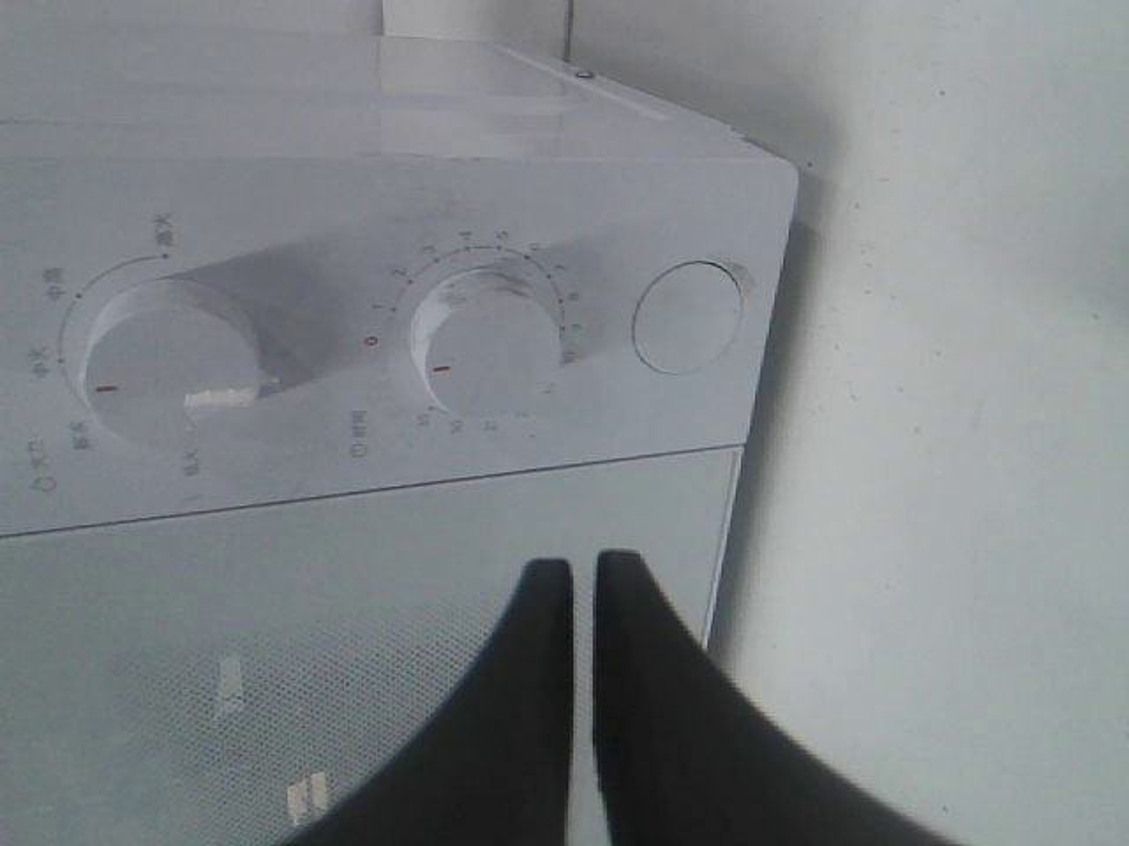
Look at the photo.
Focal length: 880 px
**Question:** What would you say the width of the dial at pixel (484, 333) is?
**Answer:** 1.4 in

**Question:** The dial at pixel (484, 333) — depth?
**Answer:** 8.6 in

